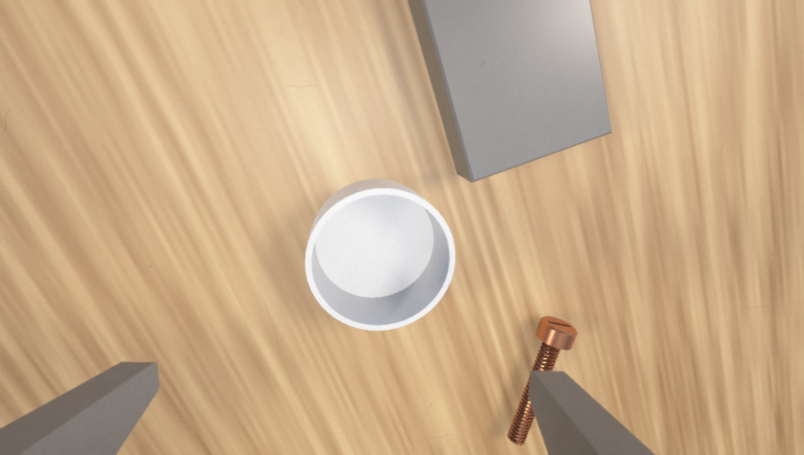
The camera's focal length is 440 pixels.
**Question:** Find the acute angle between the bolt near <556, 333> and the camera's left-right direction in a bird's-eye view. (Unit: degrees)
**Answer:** 75 deg

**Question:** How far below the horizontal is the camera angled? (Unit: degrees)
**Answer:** 72 deg

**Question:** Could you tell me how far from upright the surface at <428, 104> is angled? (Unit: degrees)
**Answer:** 90 deg

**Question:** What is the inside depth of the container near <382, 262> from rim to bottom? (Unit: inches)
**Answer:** 0.8in

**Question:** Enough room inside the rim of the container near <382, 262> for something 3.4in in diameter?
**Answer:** No

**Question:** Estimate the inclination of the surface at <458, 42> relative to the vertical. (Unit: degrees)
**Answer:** 90 deg

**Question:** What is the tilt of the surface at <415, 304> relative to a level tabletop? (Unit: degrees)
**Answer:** 89 deg

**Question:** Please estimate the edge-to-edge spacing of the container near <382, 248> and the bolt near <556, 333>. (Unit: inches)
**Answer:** 2.0in

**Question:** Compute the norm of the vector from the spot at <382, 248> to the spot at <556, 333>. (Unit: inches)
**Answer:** 3.0in

